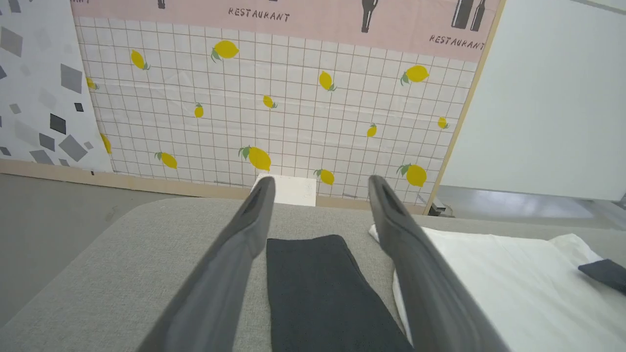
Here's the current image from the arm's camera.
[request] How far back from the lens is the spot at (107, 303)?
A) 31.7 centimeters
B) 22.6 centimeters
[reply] B
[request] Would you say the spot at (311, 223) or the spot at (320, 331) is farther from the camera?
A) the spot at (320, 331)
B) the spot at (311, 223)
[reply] B
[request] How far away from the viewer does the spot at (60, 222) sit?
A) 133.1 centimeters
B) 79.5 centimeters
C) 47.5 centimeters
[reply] B
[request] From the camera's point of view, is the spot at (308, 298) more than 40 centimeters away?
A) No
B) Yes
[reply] A
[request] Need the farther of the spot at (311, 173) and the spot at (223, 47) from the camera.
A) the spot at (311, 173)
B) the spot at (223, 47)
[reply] A
